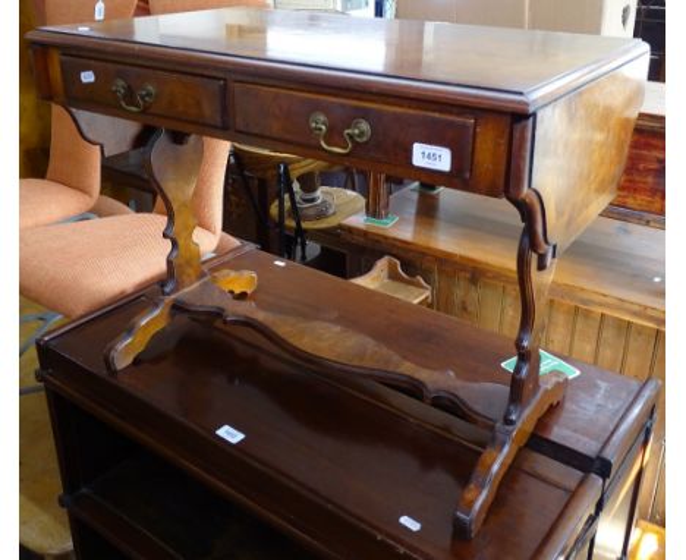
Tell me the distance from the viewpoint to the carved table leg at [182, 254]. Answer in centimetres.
I'd estimate 180.6 centimetres.
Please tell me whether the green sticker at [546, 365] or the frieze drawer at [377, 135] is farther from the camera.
The green sticker, by depth.
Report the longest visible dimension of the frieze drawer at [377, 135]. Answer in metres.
close to 0.317 metres
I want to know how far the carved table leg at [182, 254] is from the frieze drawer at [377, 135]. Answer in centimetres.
About 56.1 centimetres.
